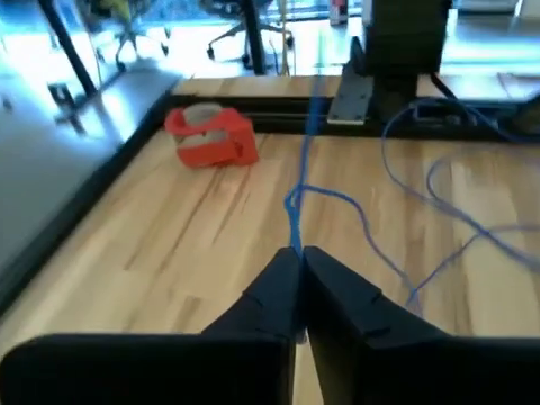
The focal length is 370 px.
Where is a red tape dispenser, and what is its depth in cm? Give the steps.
Pixel: (212, 131)
Edge pixels: (174, 136), (254, 132)
Span in the image = sqrt((254 - 174)**2 + (136 - 132)**2) = 80 px
True span ~ 10.7 cm
Depth = focal length * true span / span in the image = 370 * 10.7 / 80 = 49.5 cm
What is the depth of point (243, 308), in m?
0.069
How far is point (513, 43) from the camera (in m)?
2.274
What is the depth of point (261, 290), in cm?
7.6
